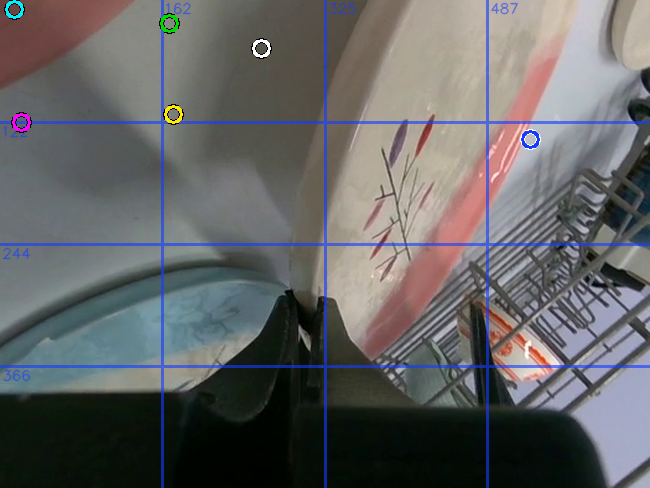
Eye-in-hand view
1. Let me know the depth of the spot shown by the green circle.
Maybe 13.0 cm.
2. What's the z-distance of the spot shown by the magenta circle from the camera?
The spot shown by the magenta circle sits about 12.6 cm away.
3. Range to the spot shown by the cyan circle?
It's roughly 10.2 cm from the lens.
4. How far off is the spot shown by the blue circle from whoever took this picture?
Its depth is about 35.1 cm.
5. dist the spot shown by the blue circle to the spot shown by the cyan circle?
33.1 cm
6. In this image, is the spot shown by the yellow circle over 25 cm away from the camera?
No.
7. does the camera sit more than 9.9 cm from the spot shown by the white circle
Yes.
